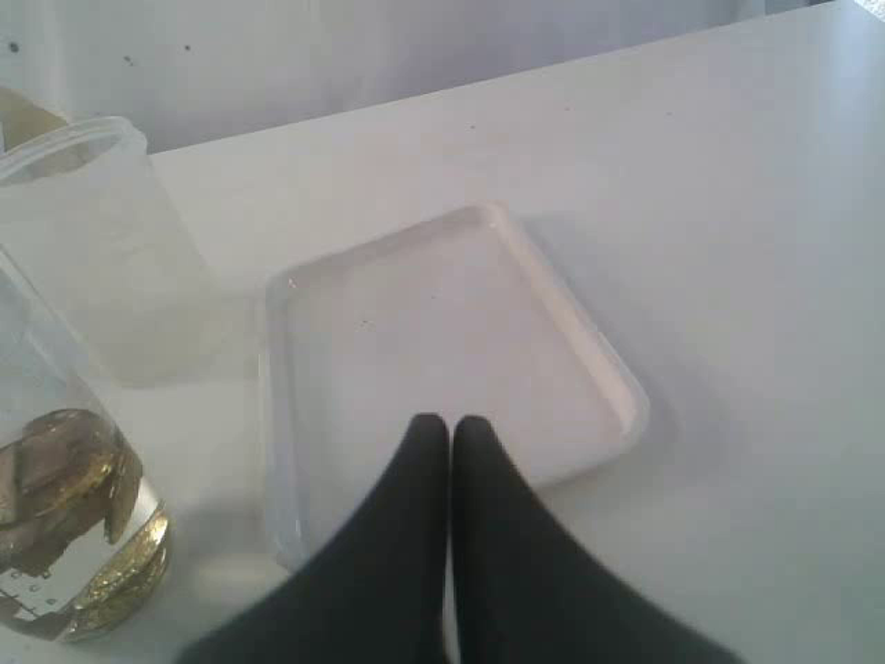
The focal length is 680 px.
fingertip distance (the measuring cup at (x=62, y=526)): 8.6 inches.
